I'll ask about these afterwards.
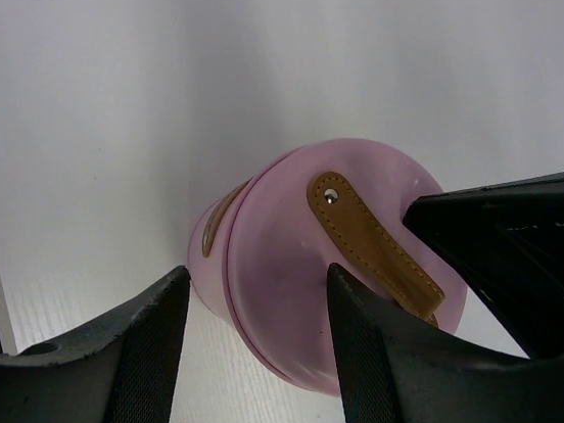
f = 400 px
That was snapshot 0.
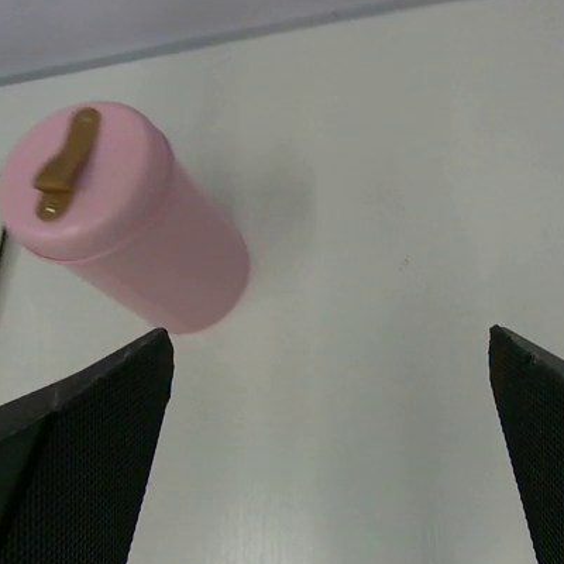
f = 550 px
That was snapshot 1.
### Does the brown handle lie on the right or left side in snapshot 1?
left

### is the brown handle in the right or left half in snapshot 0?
right

